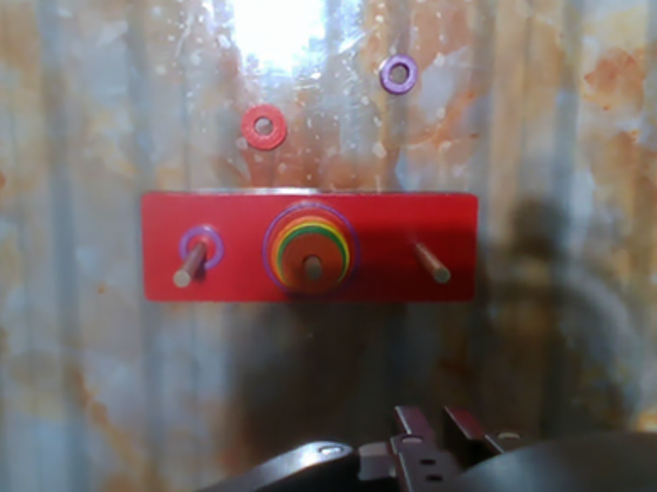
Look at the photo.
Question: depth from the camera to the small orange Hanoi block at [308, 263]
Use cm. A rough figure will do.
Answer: 36 cm

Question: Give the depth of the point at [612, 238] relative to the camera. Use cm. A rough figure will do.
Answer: 43 cm

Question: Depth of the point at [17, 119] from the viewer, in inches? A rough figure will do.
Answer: 16 in

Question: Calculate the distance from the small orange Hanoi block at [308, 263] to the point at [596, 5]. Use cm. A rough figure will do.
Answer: 20 cm

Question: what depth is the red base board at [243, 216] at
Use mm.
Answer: 409 mm

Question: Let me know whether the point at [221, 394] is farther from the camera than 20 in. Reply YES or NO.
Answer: NO

